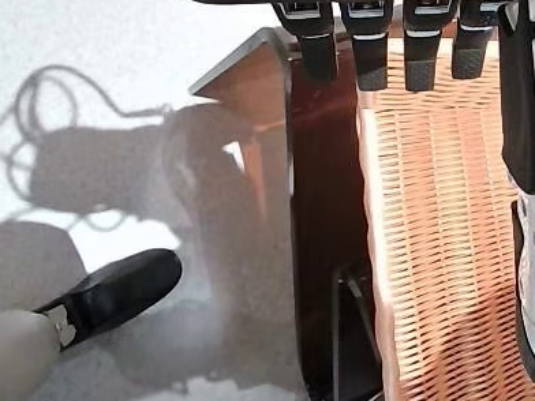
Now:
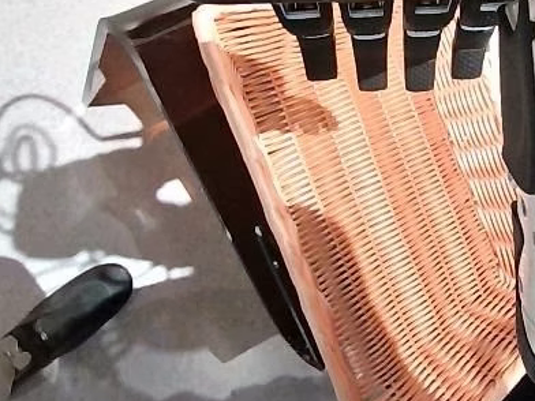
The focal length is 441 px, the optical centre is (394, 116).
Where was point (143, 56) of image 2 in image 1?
[295, 72]
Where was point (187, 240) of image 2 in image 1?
[241, 251]
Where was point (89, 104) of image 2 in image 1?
[194, 93]
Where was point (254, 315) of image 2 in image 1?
[282, 348]
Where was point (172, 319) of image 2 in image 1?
[205, 328]
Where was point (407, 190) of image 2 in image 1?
[499, 272]
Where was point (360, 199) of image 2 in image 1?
[454, 269]
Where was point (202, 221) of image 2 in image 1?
[260, 235]
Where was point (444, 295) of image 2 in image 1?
[513, 400]
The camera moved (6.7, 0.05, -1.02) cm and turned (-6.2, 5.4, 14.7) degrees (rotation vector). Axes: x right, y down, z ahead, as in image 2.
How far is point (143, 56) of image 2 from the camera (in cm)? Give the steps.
Match in image 1: (295, 72)
Lens distortion: small
Without the rotation = (295, 72) rotated by (6.2, -5.4, -14.7) degrees = (234, 55)
Disparity in x = 234 − 143 = 91 px
Pixels from centre = 234 − 394 = -160 px
Depth = (focal length × move right − pixels from centre × move ahead) ÷ disparity = (441 × 6.7 − (-160) × (-1.02)) ÷ 91 = (2954.7 − 163.2) ÷ 91 = 2791.5 ÷ 91 = 30.7 cm
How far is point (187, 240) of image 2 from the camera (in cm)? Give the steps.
Match in image 1: (241, 251)
Lens distortion: small
Without the rotation = (241, 251) rotated by (6.2, -5.4, -14.7) degrees = (233, 244)
Disparity in x = 233 − 187 = 46 px
Pixels from centre = 233 − 394 = -161 px
Depth = (focal length × move right − pixels from centre × move ahead) ÷ disparity = (441 × 6.7 − (-161) × (-1.02)) ÷ 46 = (2954.7 − 164.22) ÷ 46 = 2790.48 ÷ 46 = 60.7 cm
